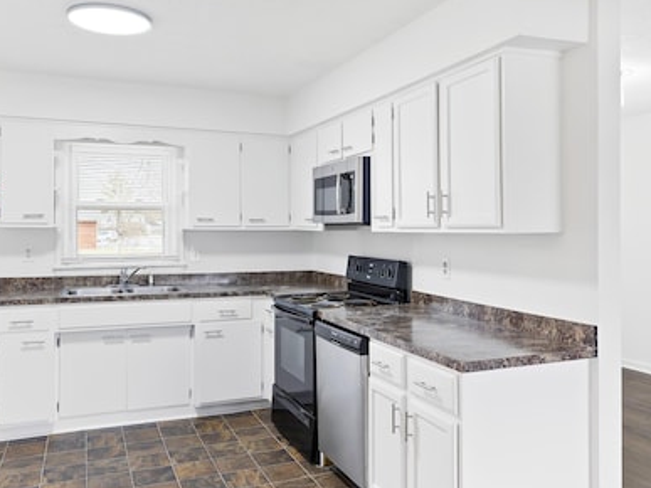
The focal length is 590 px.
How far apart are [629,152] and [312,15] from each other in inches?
154

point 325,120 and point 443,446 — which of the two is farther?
point 325,120

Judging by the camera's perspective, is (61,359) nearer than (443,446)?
No

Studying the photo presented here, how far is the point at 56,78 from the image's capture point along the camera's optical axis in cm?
423

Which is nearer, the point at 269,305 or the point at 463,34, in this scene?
the point at 463,34

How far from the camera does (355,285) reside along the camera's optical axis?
4228mm

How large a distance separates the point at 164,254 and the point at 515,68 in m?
3.21

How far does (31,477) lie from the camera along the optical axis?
3.25 meters

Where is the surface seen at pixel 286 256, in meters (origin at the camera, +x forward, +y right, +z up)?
(5.22, -0.34, -0.11)

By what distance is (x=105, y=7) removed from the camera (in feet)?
9.46

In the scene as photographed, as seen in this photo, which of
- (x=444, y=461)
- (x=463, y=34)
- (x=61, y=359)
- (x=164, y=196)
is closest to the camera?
(x=444, y=461)

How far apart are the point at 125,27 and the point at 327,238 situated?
2402 mm

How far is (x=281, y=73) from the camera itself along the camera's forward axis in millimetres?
4144

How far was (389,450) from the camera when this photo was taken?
2.63 m

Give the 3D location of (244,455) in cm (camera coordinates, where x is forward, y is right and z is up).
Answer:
(355, -49, -127)

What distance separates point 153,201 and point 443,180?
8.74 feet

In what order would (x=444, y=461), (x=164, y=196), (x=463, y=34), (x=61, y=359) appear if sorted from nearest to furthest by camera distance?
1. (x=444, y=461)
2. (x=463, y=34)
3. (x=61, y=359)
4. (x=164, y=196)

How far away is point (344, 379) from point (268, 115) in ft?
8.49

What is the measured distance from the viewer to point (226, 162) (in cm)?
477

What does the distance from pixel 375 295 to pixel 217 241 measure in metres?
1.62

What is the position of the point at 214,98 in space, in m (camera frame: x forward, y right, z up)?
(4.68, -0.87, 1.14)

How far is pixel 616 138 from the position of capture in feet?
8.00

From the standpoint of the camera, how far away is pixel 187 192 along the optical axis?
15.3ft
